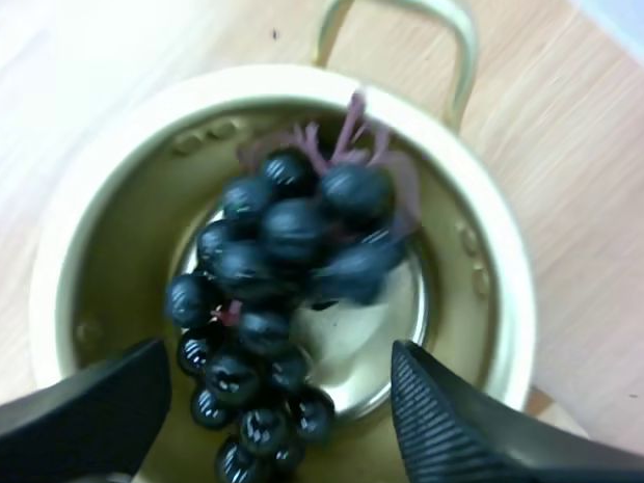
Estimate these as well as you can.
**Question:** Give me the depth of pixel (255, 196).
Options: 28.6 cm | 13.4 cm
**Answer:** 13.4 cm

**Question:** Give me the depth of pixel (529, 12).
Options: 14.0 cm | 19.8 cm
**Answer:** 19.8 cm

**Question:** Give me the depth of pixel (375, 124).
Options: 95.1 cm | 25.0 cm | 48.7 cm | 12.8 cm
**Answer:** 12.8 cm

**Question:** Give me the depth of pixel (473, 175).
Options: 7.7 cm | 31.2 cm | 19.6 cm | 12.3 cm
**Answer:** 12.3 cm

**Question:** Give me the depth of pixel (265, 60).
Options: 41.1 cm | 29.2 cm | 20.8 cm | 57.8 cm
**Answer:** 20.8 cm

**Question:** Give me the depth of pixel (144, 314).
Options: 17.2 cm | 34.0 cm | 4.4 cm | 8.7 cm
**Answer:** 17.2 cm

